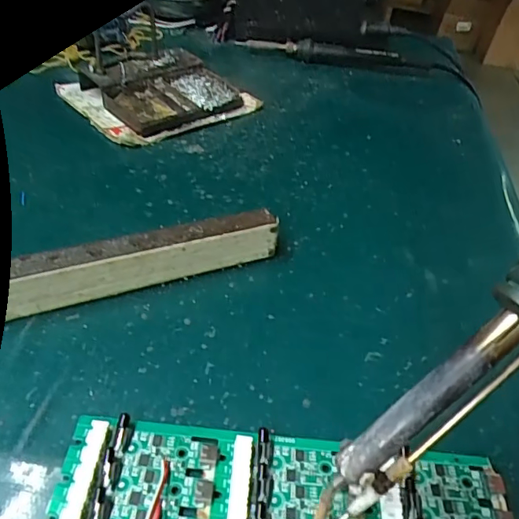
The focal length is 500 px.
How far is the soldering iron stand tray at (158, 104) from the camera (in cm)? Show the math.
Edge pixels: (55, 84), (261, 105)
Real size parallel to the image plane ≈ 19.1 cm
Size in pixels = √((261 − 55)² + (105 − 84)²) = 207 px
Distance from the camera = focal length × real size ÷ size in pixels = 500 × 19.1 ÷ 207 = 46.1 cm
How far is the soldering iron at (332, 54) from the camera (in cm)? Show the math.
Edge pixels: (233, 42), (430, 69)
Real size parallel to the image plane ≈ 23.1 cm
Size in pixels = √((430 − 233)² + (69 − 42)²) = 199 px
Distance from the camera = focal length × real size ÷ size in pixels = 500 × 23.1 ÷ 199 = 58.0 cm
